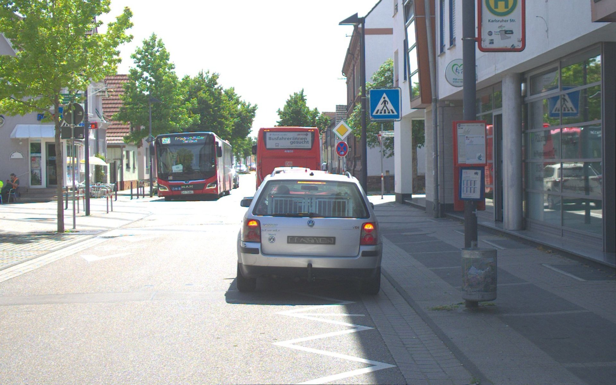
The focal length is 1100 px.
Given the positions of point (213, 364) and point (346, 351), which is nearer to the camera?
point (213, 364)

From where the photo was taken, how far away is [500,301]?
11.1 metres

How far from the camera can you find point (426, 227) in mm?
25801

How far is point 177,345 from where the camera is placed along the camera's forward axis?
364 inches

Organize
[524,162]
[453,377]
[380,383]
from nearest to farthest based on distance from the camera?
[380,383] < [453,377] < [524,162]

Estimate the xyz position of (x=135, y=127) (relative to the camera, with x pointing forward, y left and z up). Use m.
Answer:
(71.04, 10.99, 3.94)

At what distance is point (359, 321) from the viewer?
35.6 ft

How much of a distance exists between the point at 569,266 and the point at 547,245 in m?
3.00

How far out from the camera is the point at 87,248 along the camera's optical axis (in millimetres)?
21515

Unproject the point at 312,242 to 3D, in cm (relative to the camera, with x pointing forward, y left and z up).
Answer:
(1225, -7, -59)

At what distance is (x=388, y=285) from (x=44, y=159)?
3975 centimetres

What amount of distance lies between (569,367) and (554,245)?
33.1ft

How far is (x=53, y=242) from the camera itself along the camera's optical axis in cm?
2290

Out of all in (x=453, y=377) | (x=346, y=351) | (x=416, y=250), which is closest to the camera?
(x=453, y=377)

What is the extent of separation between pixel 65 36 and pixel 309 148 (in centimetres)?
1875

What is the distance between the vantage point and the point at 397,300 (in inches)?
502

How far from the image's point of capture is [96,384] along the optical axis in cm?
759

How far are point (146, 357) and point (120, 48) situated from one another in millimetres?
19178

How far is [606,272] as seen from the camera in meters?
14.8

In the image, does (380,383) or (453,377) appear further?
(453,377)

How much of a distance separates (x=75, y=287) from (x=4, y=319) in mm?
2958

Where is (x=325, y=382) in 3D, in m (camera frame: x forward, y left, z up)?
(7.79, -0.14, -1.36)

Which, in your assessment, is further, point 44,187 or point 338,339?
point 44,187
